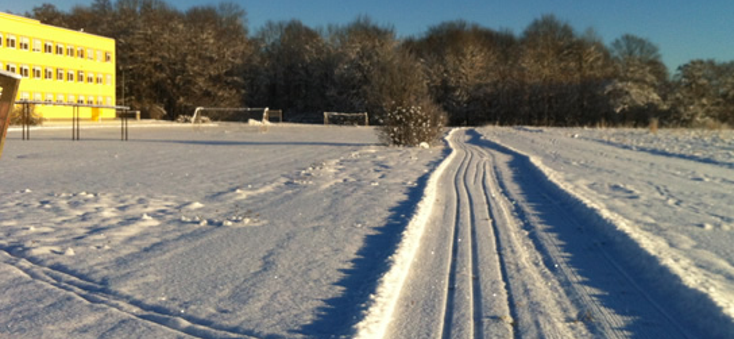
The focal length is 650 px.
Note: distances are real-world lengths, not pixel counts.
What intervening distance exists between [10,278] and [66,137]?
3251 cm

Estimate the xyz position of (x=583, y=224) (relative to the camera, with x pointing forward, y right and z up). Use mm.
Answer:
(8573, 2850, -728)

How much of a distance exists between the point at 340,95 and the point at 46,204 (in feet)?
216

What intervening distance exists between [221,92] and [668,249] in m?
67.5

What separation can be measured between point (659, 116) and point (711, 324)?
62.6 metres

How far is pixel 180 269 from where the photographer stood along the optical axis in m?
6.06

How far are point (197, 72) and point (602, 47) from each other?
46.6 metres

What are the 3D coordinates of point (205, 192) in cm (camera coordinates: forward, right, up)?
(1176, -292, -42)

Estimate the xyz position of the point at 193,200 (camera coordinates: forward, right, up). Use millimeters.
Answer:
(10678, -2852, -510)

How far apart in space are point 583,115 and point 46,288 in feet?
224

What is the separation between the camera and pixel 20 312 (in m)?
4.72

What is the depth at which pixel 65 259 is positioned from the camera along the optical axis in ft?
20.8

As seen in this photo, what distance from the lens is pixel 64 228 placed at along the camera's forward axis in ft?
25.9

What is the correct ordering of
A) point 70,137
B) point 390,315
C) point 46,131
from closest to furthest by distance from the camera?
point 390,315, point 70,137, point 46,131

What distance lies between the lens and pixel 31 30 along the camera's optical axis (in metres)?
59.8

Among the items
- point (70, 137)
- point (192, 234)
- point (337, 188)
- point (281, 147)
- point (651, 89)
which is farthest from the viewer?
point (651, 89)

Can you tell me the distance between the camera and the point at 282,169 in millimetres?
16581

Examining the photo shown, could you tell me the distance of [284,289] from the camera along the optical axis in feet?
17.9

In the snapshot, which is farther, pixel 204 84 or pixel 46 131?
pixel 204 84

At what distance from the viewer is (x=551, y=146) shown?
27.0m

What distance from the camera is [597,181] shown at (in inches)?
527

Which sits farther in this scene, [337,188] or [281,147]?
[281,147]

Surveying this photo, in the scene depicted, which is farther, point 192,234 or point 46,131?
point 46,131
